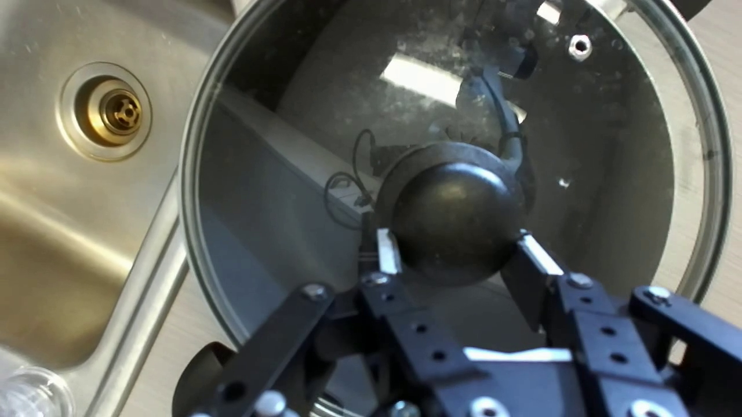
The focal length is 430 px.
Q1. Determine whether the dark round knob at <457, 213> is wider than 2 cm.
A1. Yep

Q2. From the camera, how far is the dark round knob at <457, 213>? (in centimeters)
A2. 15

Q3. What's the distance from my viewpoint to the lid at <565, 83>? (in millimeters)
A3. 195

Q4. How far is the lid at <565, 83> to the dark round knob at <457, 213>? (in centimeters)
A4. 9

